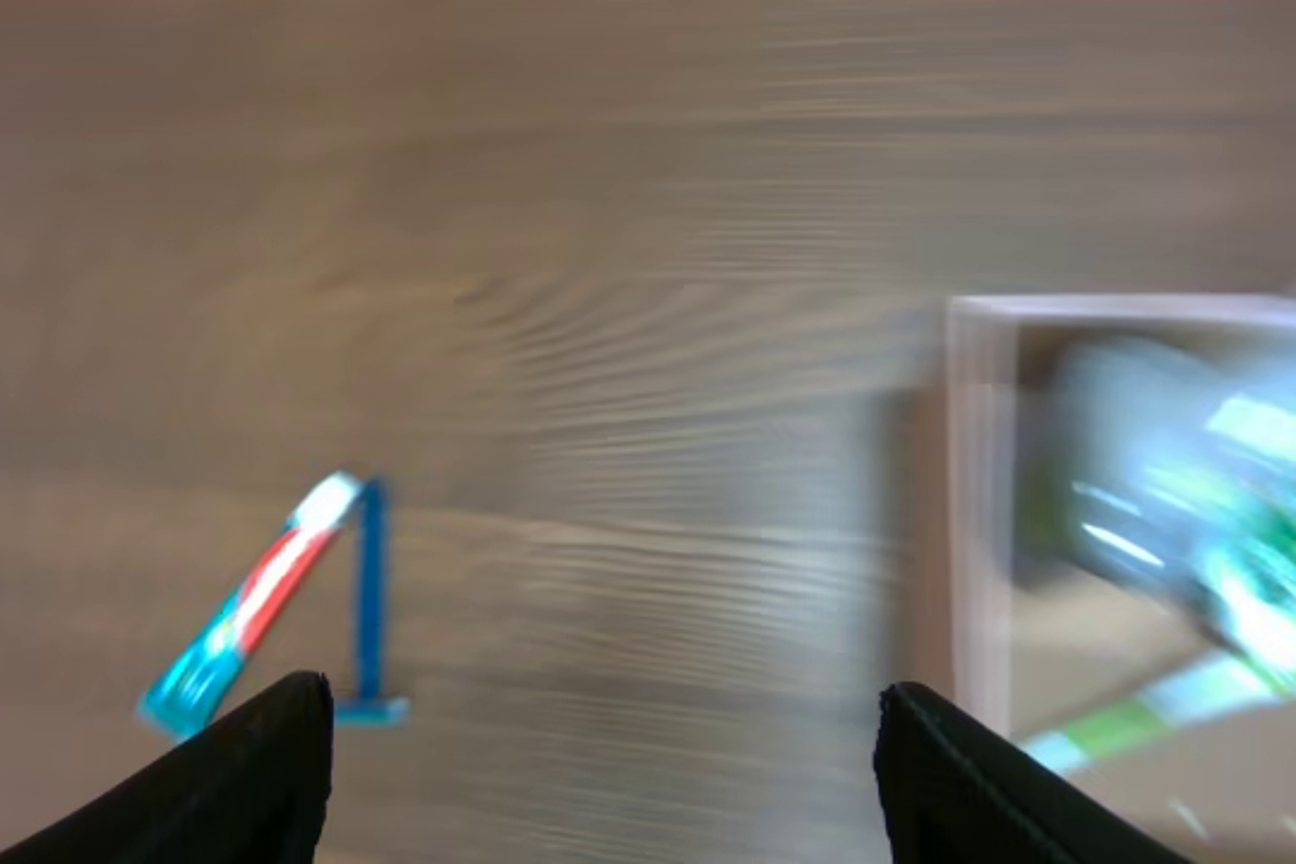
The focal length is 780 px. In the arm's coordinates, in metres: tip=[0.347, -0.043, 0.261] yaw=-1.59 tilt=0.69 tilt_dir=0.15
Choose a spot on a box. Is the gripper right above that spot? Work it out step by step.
Box: at (1249, 790)
Spot straight below the gripper: (688, 637)
Offset right in the image ~ 0.225 m
Offset up in the image ~ -0.057 m
Image right, in the arm's axes = (cos(yaw), sin(yaw)) = (cos(-1.59), sin(-1.59)) = (-0.019, -1.000)
Image up, in the arm's axes = (-sin(yaw), cos(yaw)) = (1.000, -0.019)
Move = offset right * image right + offset up * image up = 0.225 * (-0.019, -1.000) + (-0.057) * (1.000, -0.019) = (-0.061, -0.224) m
Goal = tip + move = (0.347, -0.043) + (-0.061, -0.224) = (0.286, -0.267) m
Length of the move = sqrt((-0.061)**2 + (-0.224)**2) = 0.232 m
Lined up (within 0.02 m)? 0.232 >= 0.02, so no
